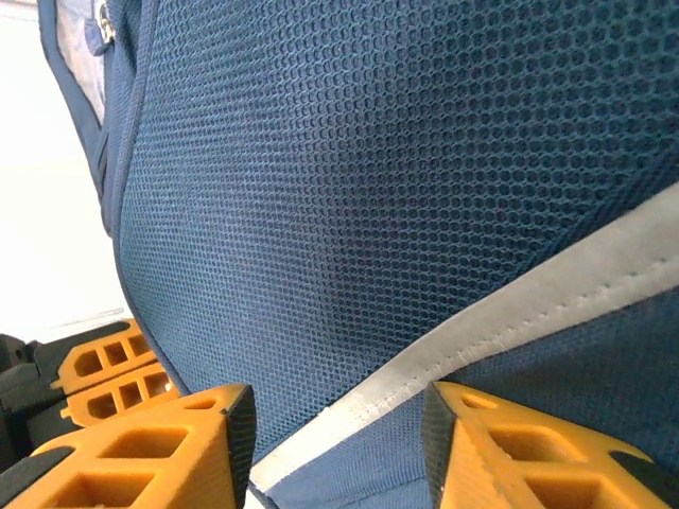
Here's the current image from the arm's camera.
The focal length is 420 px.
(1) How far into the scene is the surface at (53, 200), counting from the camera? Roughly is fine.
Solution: 58 cm
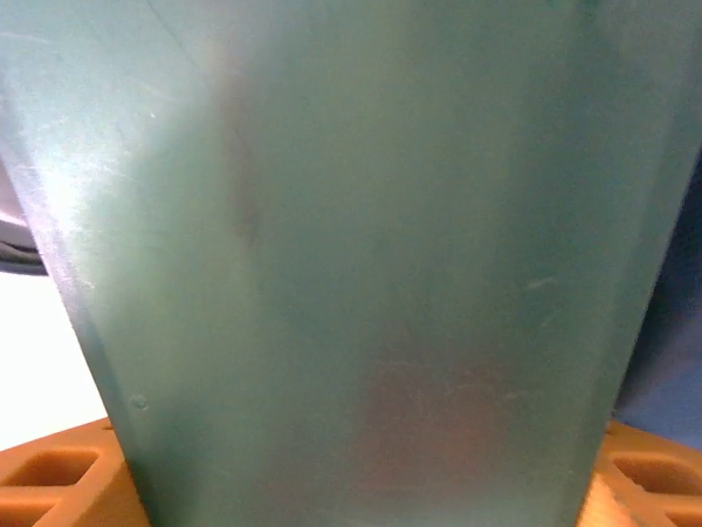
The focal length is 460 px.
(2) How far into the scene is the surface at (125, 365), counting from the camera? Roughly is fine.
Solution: 6 cm
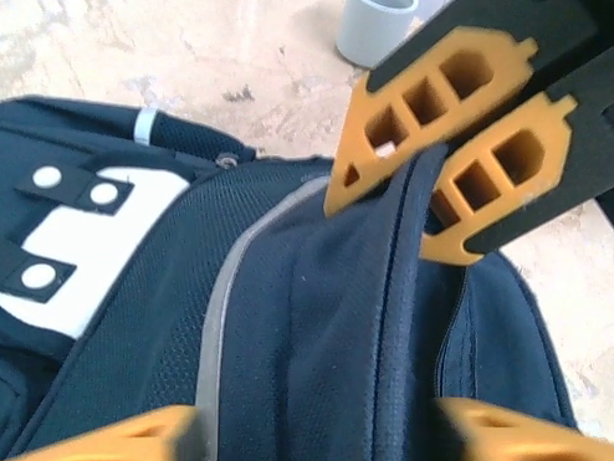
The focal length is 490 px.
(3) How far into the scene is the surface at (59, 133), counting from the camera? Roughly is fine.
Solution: 29 cm
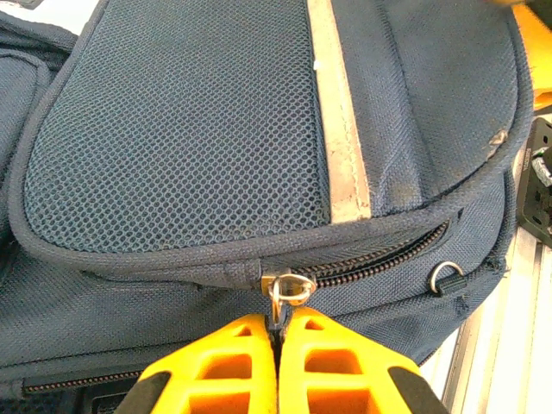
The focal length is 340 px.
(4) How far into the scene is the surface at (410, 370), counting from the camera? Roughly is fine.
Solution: 6 cm
